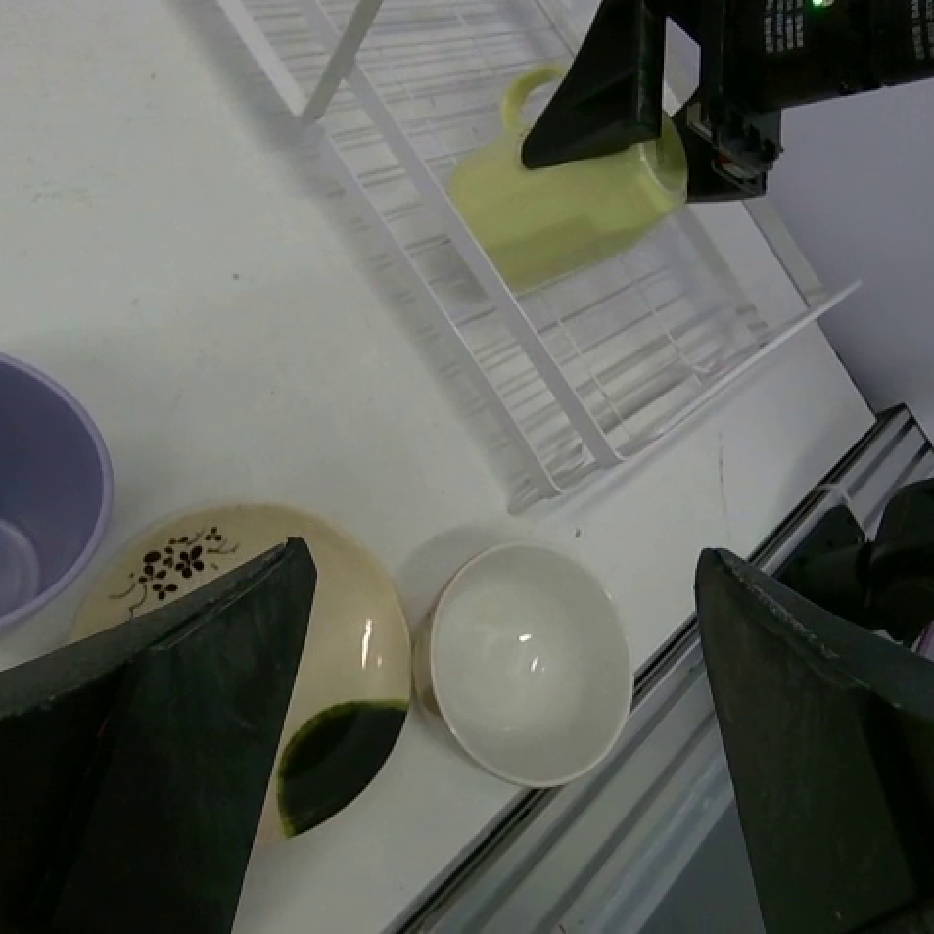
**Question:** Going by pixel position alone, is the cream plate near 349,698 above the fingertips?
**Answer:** No.

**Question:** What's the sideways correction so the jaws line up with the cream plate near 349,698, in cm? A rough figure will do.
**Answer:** 8 cm to the left, approximately.

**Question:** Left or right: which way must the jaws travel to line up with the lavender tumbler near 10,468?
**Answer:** That's left.

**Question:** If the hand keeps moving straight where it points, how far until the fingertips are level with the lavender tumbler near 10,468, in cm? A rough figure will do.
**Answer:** Around 10 cm to go.

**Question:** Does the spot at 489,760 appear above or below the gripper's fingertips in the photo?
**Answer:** In the photo, the spot at 489,760 is below the gripper's fingertips.

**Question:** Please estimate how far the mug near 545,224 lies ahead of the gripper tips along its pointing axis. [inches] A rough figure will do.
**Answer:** 10 in ahead.

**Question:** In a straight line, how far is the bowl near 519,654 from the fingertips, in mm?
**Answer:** 299 mm in a straight line.

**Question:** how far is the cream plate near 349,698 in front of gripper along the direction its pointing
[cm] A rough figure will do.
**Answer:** 7 cm in the pointing direction.

